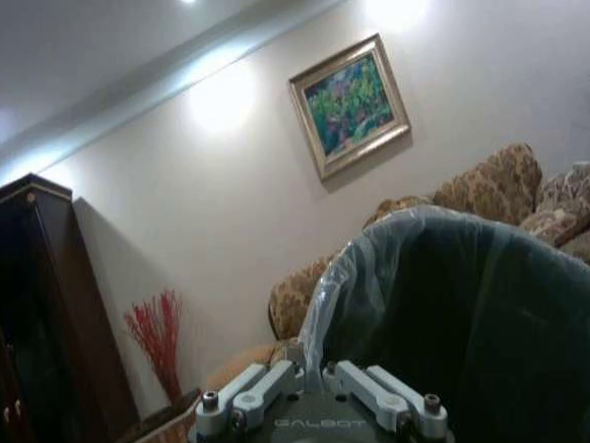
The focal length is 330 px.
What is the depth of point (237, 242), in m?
2.55
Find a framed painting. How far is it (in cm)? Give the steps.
Position in the image: (347, 102)
Opposite edges: (302, 123), (397, 90)
Size in the image = √((397 − 302)² + (123 − 90)²) = 101 px
Physical size ≈ 78.8 cm
Distance = focal length × physical size ÷ size in the image = 330 × 78.8 ÷ 101 = 257.5 cm
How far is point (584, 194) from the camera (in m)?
1.86
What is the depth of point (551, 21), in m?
2.71
